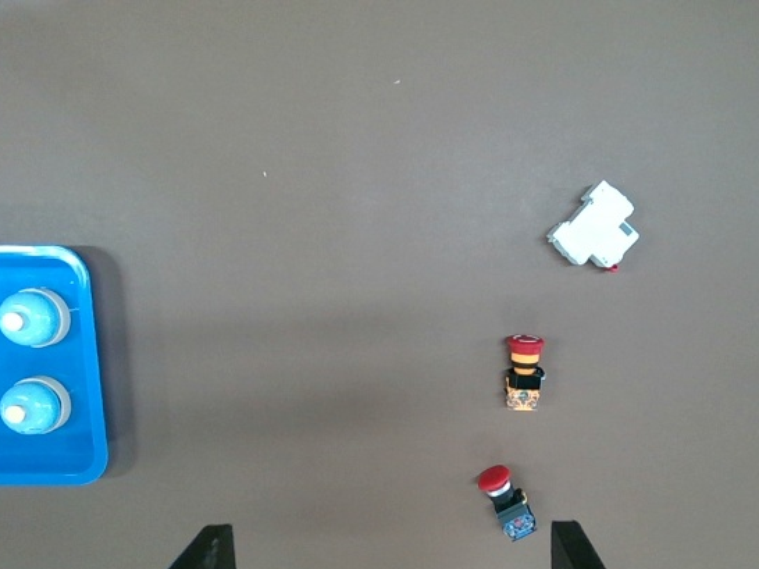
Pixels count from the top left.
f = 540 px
1. Estimate the distance from the camera to the orange-and-red button. I need it in metres. Just the number.
0.567
2. Can you tell me the distance from the gripper's fingers to the white breaker? I need it in metres. Just the number.
0.445
3. Is the orange-and-red button left or right of the robot hand?
right
